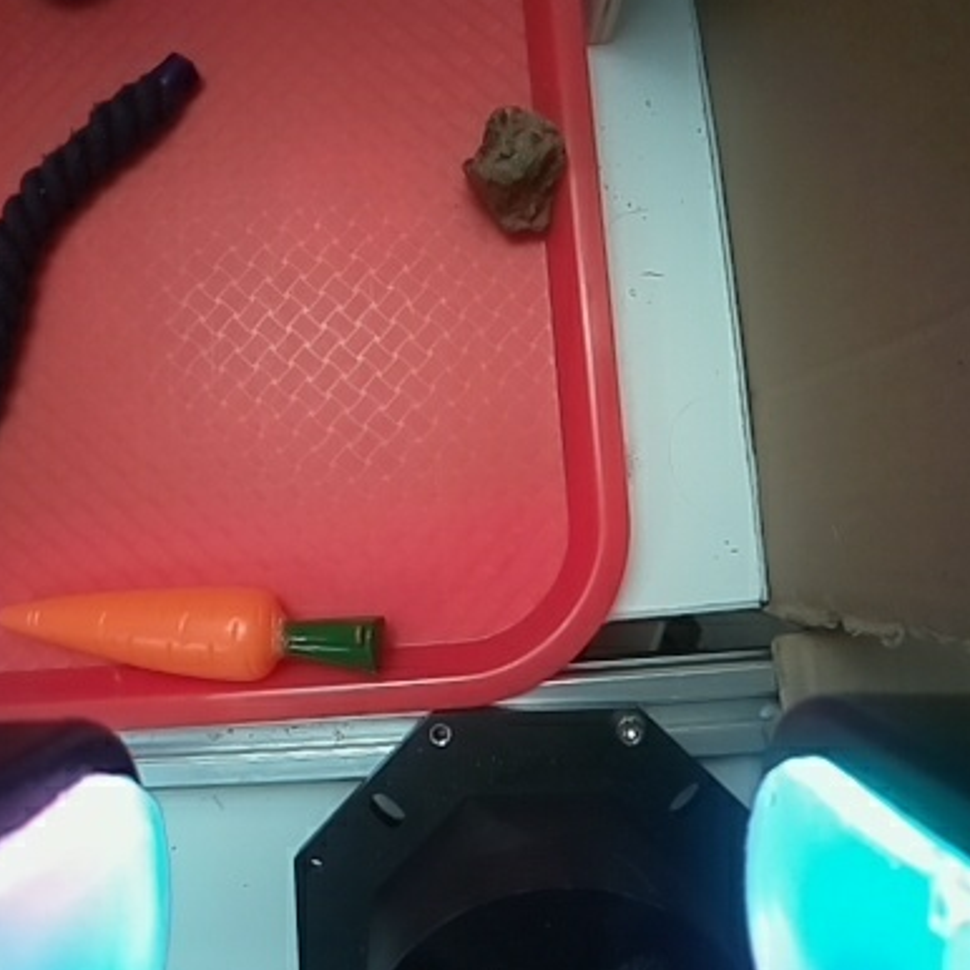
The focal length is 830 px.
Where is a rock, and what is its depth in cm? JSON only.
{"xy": [518, 164], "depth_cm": 25.4}
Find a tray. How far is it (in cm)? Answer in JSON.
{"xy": [579, 242], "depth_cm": 26.8}
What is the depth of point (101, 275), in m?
0.283
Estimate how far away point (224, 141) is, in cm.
28.5
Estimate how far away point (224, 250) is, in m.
0.283
